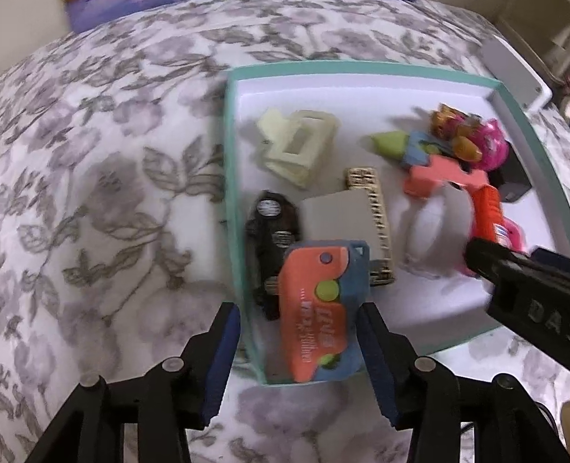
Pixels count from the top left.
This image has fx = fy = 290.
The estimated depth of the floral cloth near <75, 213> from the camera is 198 mm.
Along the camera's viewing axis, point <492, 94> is 242 mm out.
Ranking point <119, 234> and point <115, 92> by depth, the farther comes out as point <115, 92>.
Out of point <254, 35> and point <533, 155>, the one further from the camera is point <254, 35>.
